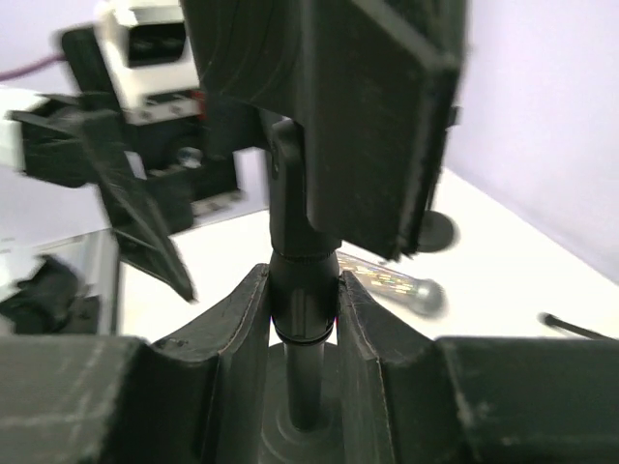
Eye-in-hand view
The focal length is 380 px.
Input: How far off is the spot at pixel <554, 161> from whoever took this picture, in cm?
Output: The camera is separated from the spot at pixel <554, 161> by 60.6 cm.
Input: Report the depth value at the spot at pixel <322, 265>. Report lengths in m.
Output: The depth of the spot at pixel <322, 265> is 0.119 m.
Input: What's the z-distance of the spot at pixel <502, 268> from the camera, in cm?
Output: The spot at pixel <502, 268> appears at a camera distance of 59.0 cm.
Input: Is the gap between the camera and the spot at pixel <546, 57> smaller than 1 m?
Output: Yes.
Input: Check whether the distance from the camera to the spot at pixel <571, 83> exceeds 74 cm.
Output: No.
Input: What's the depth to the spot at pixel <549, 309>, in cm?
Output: From where the picture was taken, the spot at pixel <549, 309> is about 51.8 cm away.
